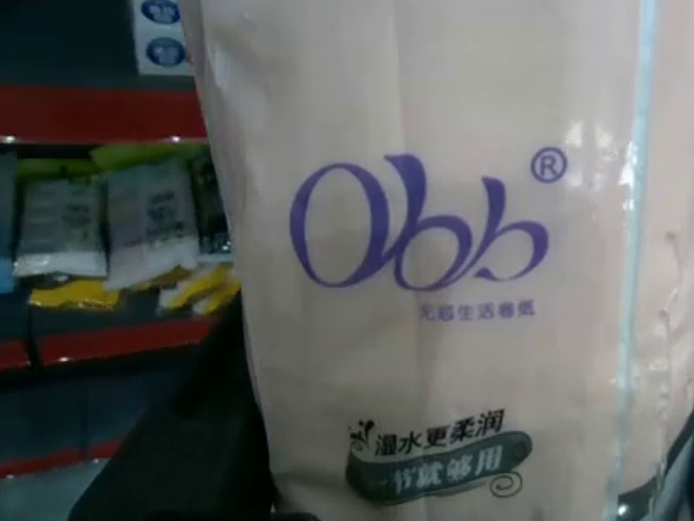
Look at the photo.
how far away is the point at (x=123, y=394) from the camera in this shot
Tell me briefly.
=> The depth of the point at (x=123, y=394) is 109.2 centimetres.
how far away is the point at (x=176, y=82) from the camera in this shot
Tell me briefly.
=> The depth of the point at (x=176, y=82) is 43.3 centimetres.
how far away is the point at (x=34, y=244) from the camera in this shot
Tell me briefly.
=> The depth of the point at (x=34, y=244) is 75.9 centimetres.
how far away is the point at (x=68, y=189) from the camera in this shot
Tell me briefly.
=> The depth of the point at (x=68, y=189) is 81.5 centimetres.
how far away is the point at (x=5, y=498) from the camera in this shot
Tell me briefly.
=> The depth of the point at (x=5, y=498) is 105.3 centimetres.
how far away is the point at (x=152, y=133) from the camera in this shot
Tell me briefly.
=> The depth of the point at (x=152, y=133) is 44.5 centimetres.
